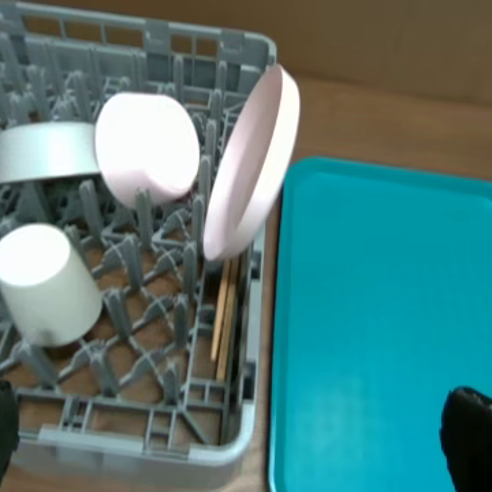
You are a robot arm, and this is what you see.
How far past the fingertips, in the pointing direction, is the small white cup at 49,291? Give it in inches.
8 in
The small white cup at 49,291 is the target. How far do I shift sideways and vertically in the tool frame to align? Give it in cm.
14 cm to the left and 10 cm down
